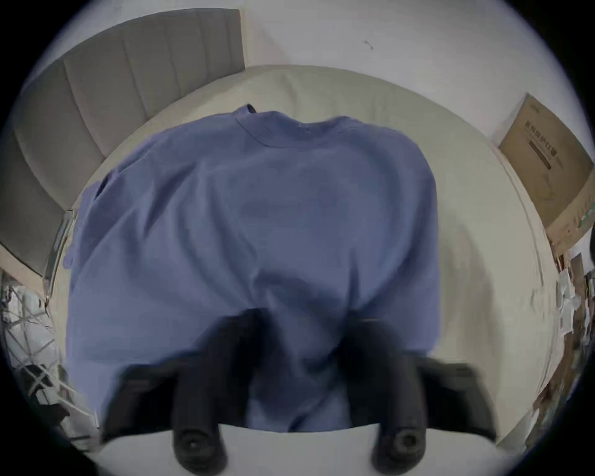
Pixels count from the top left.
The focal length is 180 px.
(1) Work out how far pixel x=385, y=279 is from the camera's viewpoint.
(A) 14 centimetres
(B) 3 centimetres
(C) 8 centimetres
(D) 5 centimetres
Solution: A
(2) Is pixel x=301, y=217 in excess of 7 centimetres from the lens?
(A) No
(B) Yes
Solution: B
(3) How far away from the viewer does pixel x=289, y=227 sit?
(A) 7 centimetres
(B) 16 centimetres
Solution: B
(4) At what distance from the camera does pixel x=214, y=242 appear?
(A) 16 centimetres
(B) 34 centimetres
(C) 3 centimetres
(D) 7 centimetres
Solution: A
(5) Out of pixel x=438, y=163 and pixel x=387, y=111, which is closer in?
(A) pixel x=387, y=111
(B) pixel x=438, y=163
Solution: B
(6) Find the distance between pixel x=299, y=92 and the camera.
(A) 55 centimetres
(B) 28 centimetres
Solution: B
